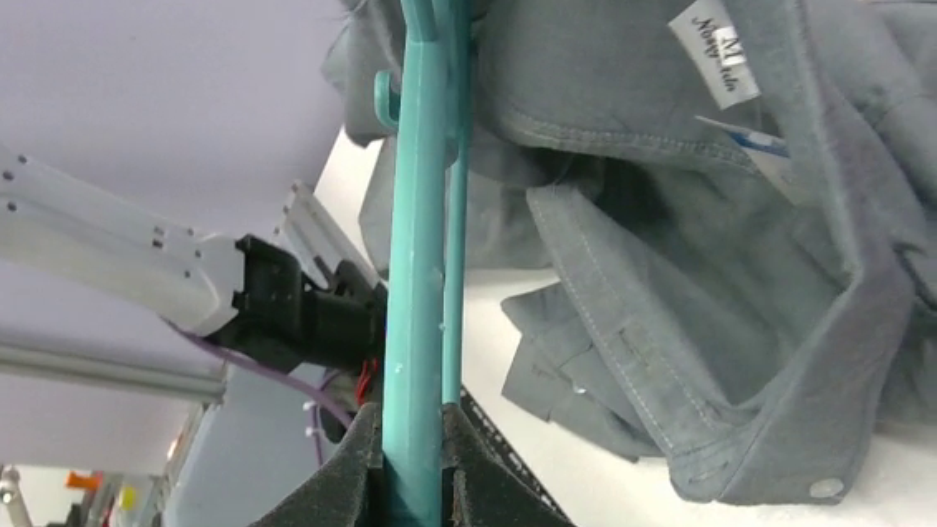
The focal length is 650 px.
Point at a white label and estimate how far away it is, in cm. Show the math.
Location: (702, 30)
Endpoints: (690, 5), (749, 101)
Size in the image = sqrt((749 - 690)**2 + (101 - 5)**2) = 113 px
Actual size ~ 3.3 cm
Distance = focal length * actual size / size in the image = 650 * 3.3 / 113 = 19.0 cm
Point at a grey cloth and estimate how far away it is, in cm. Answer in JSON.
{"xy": [755, 322], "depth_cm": 29.0}
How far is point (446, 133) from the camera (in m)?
0.137
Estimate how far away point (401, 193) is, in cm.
12.9
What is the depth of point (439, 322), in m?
0.120
